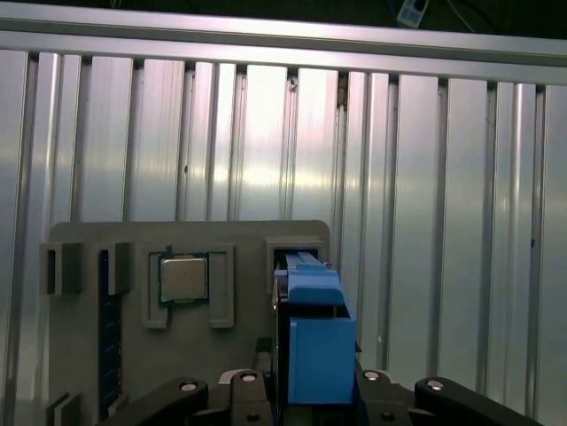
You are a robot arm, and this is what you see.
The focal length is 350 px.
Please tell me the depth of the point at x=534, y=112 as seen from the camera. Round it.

28 centimetres.

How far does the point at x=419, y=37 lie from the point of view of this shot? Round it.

28 centimetres.

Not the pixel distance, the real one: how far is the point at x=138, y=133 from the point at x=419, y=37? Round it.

23 centimetres.

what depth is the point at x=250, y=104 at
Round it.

27 centimetres.

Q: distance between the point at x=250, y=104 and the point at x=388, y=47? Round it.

12 centimetres.

